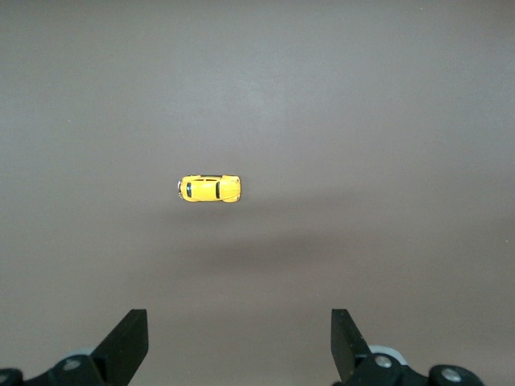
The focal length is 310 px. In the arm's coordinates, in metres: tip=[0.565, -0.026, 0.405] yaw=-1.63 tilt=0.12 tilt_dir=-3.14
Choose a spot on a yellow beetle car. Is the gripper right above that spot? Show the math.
Yellow beetle car: pixel (197, 188)
Spot straight below the gripper: (252, 184)
Gap right in the picture ≈ -0.093 m
Gap up in the picture ≈ 0.000 m
Picture right, in the arm's axes = (cos(yaw), sin(yaw)) = (cos(-1.63), sin(-1.63)) = (-0.059, -0.998)
Picture up, in the arm's axes = (-sin(yaw), cos(yaw)) = (0.998, -0.059)
Move = gap right * picture right + gap up * picture up = -0.093 * (-0.059, -0.998) + 0.000 * (0.998, -0.059) = (0.005, 0.093) m
Target = tip + move = (0.565, -0.026) + (0.005, 0.093) = (0.570, 0.067) m
Length of the move = sqrt(0.005^2 + 0.093^2) = 0.093 m
Lined up (within 0.02 m)? 0.093 >= 0.02, so no
